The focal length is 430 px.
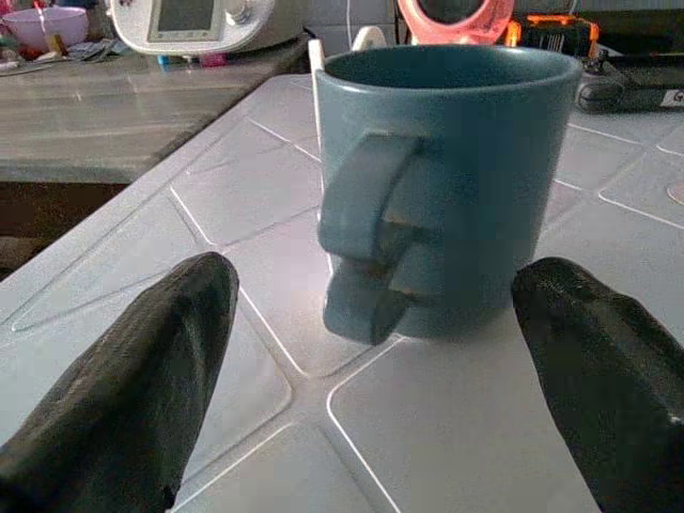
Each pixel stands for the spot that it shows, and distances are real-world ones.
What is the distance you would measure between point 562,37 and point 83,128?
486mm

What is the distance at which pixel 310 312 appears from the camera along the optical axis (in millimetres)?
169

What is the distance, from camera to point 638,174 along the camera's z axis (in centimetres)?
27.7

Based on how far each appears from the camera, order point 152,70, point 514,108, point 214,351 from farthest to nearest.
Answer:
point 152,70
point 514,108
point 214,351

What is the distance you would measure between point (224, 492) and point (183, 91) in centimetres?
50.7

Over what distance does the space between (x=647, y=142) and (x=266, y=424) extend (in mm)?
342

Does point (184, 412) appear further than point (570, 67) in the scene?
No

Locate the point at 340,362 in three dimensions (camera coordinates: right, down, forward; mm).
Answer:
(-1, 39, 148)

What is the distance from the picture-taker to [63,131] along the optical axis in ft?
1.33

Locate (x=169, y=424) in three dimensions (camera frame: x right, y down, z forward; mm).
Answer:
(-27, 27, 67)

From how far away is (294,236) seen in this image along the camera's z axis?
0.22 metres

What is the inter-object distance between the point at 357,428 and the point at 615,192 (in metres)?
0.22

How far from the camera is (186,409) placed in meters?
0.07

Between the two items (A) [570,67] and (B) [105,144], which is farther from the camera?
(B) [105,144]

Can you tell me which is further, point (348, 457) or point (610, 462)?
point (348, 457)

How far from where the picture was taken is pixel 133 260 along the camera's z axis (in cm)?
20.9

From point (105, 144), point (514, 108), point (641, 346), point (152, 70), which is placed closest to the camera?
point (641, 346)

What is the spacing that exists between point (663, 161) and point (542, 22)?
258 millimetres

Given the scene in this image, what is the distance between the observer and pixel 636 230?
0.22 metres

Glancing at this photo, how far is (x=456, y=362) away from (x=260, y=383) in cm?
6.6

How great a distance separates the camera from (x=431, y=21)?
508mm

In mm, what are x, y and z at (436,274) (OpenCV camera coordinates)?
(29, 7, 135)

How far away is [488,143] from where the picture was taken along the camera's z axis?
11.2cm
